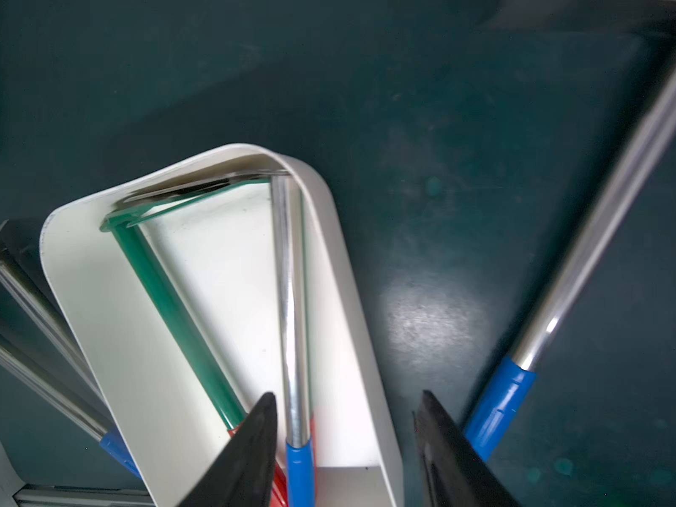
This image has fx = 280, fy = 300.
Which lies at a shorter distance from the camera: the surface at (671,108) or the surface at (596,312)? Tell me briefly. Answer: The surface at (671,108), I think.
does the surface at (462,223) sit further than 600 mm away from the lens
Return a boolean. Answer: False
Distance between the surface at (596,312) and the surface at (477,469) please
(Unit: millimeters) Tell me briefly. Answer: I get 248 mm.
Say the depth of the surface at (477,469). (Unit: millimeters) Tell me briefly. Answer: Somewhere near 65 mm.
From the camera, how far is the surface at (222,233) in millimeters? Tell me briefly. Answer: Approximately 286 mm.
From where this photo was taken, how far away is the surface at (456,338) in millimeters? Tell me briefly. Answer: The depth is 266 mm.
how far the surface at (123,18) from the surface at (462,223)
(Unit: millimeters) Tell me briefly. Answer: Around 350 mm.
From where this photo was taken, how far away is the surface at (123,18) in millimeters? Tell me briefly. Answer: The surface at (123,18) sits about 257 mm away.
